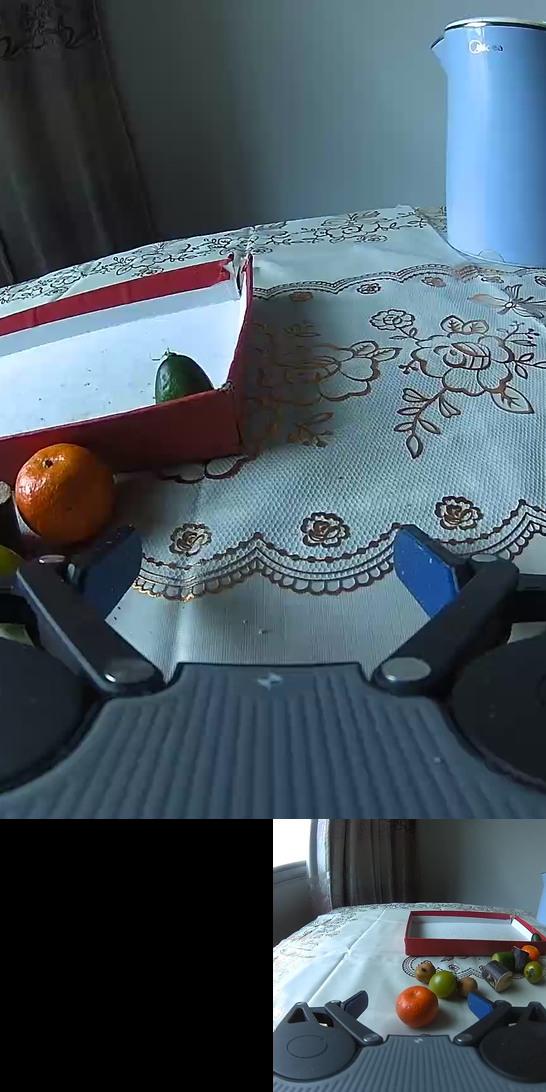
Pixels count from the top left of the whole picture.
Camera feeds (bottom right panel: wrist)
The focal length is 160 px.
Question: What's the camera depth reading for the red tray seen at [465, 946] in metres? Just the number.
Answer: 0.265

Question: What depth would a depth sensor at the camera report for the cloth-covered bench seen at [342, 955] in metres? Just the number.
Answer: 0.284

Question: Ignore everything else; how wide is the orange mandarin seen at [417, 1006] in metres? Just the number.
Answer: 0.043

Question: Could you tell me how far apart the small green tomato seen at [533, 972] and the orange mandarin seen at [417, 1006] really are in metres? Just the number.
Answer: 0.184

